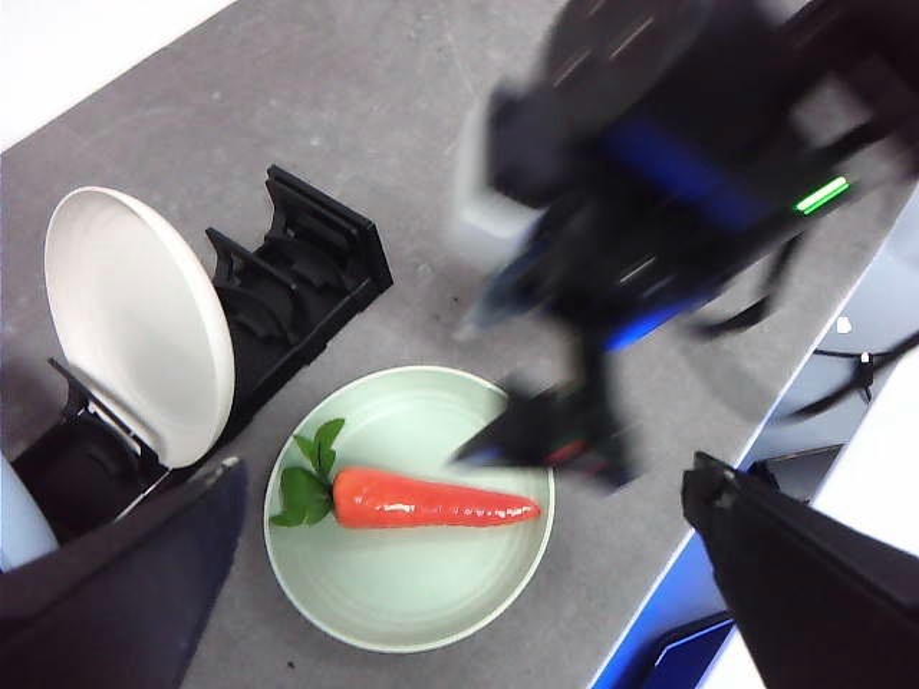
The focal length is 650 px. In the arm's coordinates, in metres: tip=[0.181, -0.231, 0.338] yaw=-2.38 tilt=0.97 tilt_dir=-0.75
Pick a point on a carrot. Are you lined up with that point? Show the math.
Carrot: at (430, 501)
Going straight down, the gripper lands: below the picture
Offset right in the picture ~ -0.053 m
Offset up in the picture ~ 0.110 m
Picture right, in the arm's axes = (cos(yaw), sin(yaw)) = (cos(-2.38), sin(-2.38)) = (-0.724, -0.690)
Picture up, in the arm's axes = (-sin(yaw), cos(yaw)) = (0.690, -0.724)
Move = offset right * picture right + offset up * picture up = -0.053 * (-0.724, -0.690) + 0.110 * (0.690, -0.724) = (0.114, -0.043) m
Target = tip + move = (0.181, -0.231) + (0.114, -0.043) = (0.295, -0.274) m
Length of the move = sqrt(0.114**2 + (-0.043)**2) = 0.122 m
Lined up (within 0.02 m)? 0.122 >= 0.02, so no
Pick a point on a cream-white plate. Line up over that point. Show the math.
Cream-white plate: at (137, 323)
Going straight down, the gripper lands: below the picture
Offset right in the picture ~ -0.267 m
Offset up in the picture ~ 0.236 m
Picture right, in the arm's axes = (cos(yaw), sin(yaw)) = (cos(-2.38), sin(-2.38)) = (-0.724, -0.690)
Picture up, in the arm's axes = (-sin(yaw), cos(yaw)) = (0.690, -0.724)
Move = offset right * picture right + offset up * picture up = -0.267 * (-0.724, -0.690) + 0.236 * (0.690, -0.724) = (0.356, 0.013) m
Target = tip + move = (0.181, -0.231) + (0.356, 0.013) = (0.537, -0.218) m
Length of the move = sqrt(0.356**2 + 0.013**2) = 0.356 m
Lined up already (within 0.02 m)? 0.356 >= 0.02, so no
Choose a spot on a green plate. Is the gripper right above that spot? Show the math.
Green plate: at (418, 605)
Going straight down, the gripper lands: below the picture
Offset right in the picture ~ -0.063 m
Offset up in the picture ~ 0.051 m
Picture right, in the arm's axes = (cos(yaw), sin(yaw)) = (cos(-2.38), sin(-2.38)) = (-0.724, -0.690)
Picture up, in the arm's axes = (-sin(yaw), cos(yaw)) = (0.690, -0.724)
Move = offset right * picture right + offset up * picture up = -0.063 * (-0.724, -0.690) + 0.051 * (0.690, -0.724) = (0.081, 0.007) m
Target = tip + move = (0.181, -0.231) + (0.081, 0.007) = (0.262, -0.224) m
Length of the move = sqrt(0.081**2 + 0.007**2) = 0.081 m
Lined up (within 0.02 m)? 0.081 >= 0.02, so no
